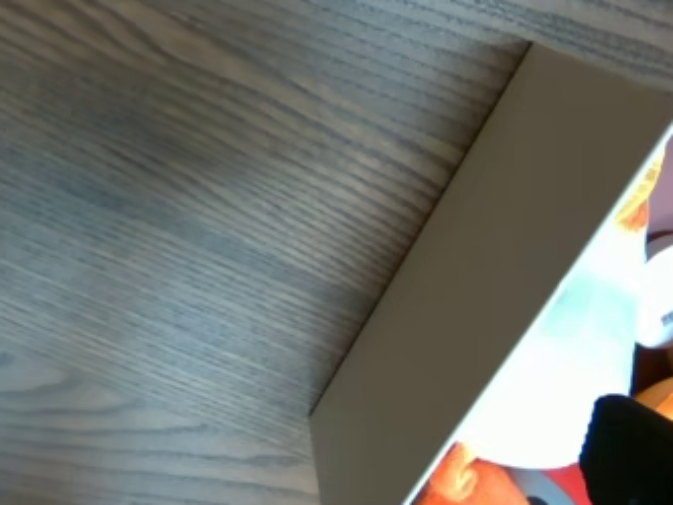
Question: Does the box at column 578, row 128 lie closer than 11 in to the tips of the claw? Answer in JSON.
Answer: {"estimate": true}

